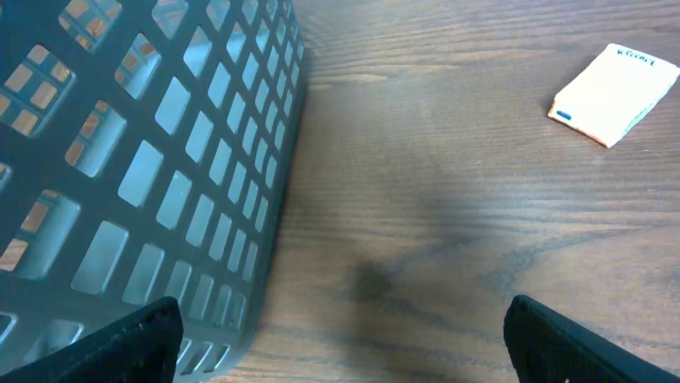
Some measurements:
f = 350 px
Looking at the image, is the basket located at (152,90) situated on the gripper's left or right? left
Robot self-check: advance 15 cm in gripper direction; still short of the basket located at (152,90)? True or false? false
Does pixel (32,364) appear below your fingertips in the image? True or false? true
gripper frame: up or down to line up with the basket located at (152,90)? up
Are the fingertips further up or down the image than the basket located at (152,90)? down
